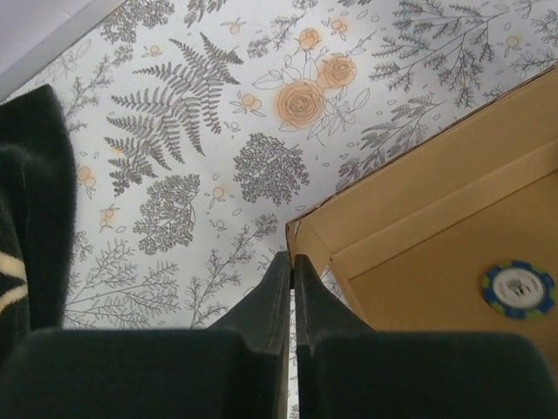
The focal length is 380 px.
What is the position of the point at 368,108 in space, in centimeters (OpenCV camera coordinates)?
(7.2, -8.1, 29.8)

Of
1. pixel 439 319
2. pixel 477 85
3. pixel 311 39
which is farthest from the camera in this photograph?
pixel 311 39

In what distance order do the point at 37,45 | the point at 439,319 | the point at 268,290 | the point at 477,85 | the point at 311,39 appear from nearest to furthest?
the point at 268,290 < the point at 439,319 < the point at 477,85 < the point at 311,39 < the point at 37,45

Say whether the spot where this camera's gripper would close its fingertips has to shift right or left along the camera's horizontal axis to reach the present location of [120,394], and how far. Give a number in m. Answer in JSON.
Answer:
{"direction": "left", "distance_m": 0.019}

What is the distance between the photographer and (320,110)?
0.305m

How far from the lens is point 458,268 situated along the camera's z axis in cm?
27.3

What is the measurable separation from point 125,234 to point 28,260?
0.081 metres

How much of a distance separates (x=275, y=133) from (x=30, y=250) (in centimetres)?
22.4

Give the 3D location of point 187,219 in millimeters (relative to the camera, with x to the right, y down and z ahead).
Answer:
(-74, 8, 310)

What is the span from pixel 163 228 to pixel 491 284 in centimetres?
25.5

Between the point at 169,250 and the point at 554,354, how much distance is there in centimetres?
28.2

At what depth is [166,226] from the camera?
31.2 centimetres

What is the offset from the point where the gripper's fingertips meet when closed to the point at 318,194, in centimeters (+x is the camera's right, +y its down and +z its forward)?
(2.5, -3.2, 14.6)

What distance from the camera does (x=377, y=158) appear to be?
0.956 feet

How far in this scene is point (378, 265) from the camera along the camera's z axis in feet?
0.963

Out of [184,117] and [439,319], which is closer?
[439,319]

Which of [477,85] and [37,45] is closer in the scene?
[477,85]

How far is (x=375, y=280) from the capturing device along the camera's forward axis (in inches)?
11.39

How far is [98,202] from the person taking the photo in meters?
0.324

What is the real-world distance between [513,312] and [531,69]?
0.188 meters

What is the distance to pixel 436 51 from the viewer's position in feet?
0.971

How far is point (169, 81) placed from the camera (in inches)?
13.00

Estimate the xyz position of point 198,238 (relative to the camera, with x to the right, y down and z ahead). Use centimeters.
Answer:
(-6.4, 2.4, 30.6)

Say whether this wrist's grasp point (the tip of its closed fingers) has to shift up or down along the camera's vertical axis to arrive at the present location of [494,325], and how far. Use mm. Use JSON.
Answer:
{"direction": "down", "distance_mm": 59}

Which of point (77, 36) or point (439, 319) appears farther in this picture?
point (77, 36)

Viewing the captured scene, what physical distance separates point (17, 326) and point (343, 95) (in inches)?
12.35

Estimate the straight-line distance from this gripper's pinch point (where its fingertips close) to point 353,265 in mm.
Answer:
147
